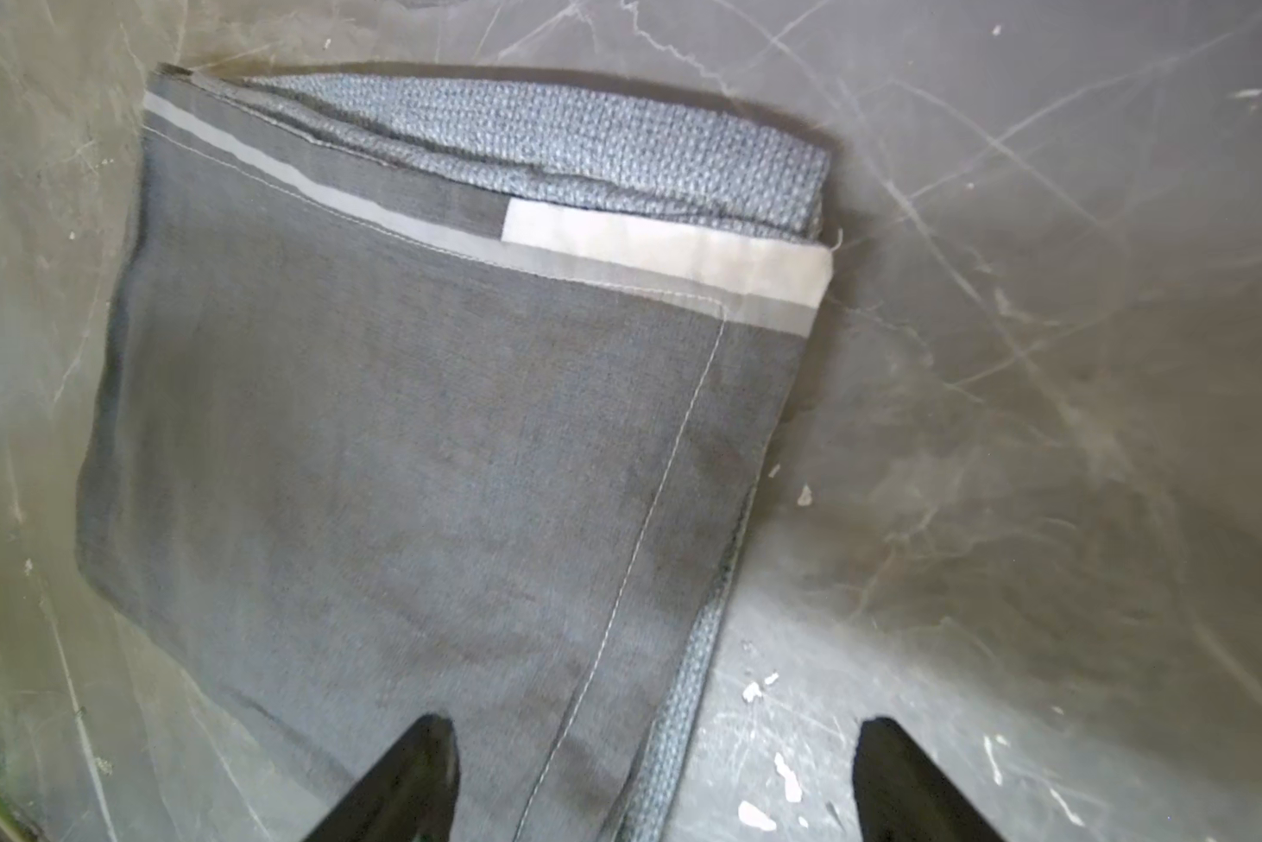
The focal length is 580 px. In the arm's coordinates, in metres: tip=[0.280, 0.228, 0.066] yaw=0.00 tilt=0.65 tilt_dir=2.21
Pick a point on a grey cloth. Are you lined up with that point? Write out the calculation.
Grey cloth: pixel (429, 450)
Where the gripper would land if it went straight down: (741, 635)
Gap right in the image ≈ -0.092 m
Gap up in the image ≈ 0.044 m
Image right, in the arm's axes = (cos(yaw), sin(yaw)) = (cos(0.00), sin(0.00)) = (1.000, 0.000)
Image up, in the arm's axes = (-sin(yaw), cos(yaw)) = (0.000, 1.000)
Move = gap right * image right + gap up * image up = -0.092 * (1.000, 0.000) + 0.044 * (0.000, 1.000) = (-0.092, 0.044) m
Target = tip + move = (0.280, 0.228) + (-0.092, 0.044) = (0.188, 0.272) m
Length of the move = sqrt((-0.092)^2 + 0.044^2) = 0.102 m
Lined up (within 0.02 m)? 0.102 >= 0.02, so no
